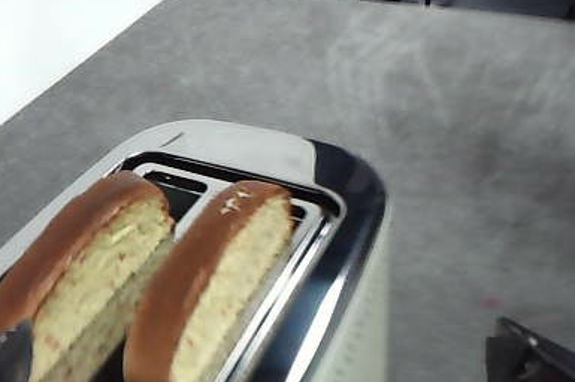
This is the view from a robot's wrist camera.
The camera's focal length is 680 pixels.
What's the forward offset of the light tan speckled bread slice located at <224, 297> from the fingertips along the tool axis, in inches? 4.2 in or so.
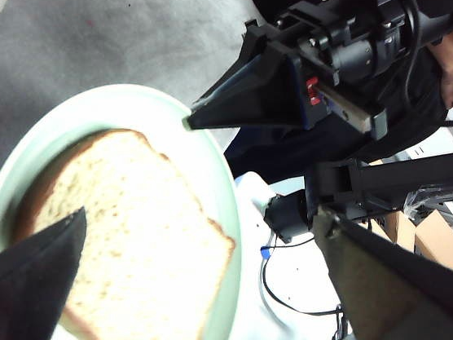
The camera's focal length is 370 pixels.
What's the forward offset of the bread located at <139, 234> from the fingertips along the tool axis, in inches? 2.6 in or so.
